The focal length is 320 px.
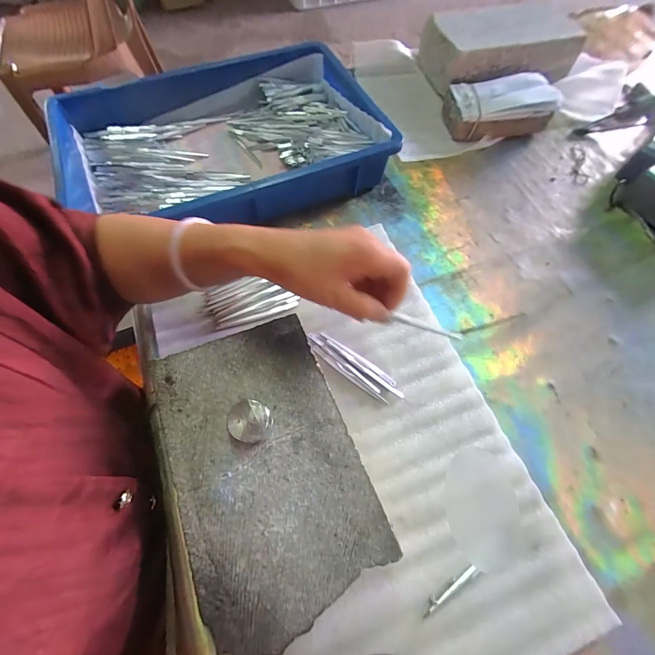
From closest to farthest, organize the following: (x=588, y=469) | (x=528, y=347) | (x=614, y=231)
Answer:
(x=588, y=469) < (x=528, y=347) < (x=614, y=231)

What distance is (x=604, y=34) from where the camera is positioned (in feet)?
2.30

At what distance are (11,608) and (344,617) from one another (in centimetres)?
22.5

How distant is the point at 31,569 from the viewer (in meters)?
0.17

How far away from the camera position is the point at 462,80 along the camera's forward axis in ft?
1.78

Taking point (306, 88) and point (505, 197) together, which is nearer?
point (505, 197)

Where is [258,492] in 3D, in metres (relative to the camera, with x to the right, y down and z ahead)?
(-0.057, 0.135, 0.261)

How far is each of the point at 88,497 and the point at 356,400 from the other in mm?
236

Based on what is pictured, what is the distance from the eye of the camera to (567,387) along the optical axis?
359mm

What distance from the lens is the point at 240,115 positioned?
1.788 feet

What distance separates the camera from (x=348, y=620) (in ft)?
0.87

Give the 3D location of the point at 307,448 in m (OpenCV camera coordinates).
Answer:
(-0.017, 0.104, 0.274)

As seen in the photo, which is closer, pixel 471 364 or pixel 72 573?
pixel 72 573

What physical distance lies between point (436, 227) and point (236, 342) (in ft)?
1.06

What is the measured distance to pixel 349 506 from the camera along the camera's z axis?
0.26 metres

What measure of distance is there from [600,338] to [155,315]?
543 millimetres

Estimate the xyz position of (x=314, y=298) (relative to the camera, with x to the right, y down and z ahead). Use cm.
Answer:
(-1.1, -2.3, 25.3)

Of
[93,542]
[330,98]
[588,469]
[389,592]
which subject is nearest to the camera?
[93,542]

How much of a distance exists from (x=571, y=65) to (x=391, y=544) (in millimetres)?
816

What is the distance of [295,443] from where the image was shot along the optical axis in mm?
276

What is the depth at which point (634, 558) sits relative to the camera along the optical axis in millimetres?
288

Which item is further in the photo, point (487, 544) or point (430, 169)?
point (430, 169)

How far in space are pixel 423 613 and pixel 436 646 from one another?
22 mm
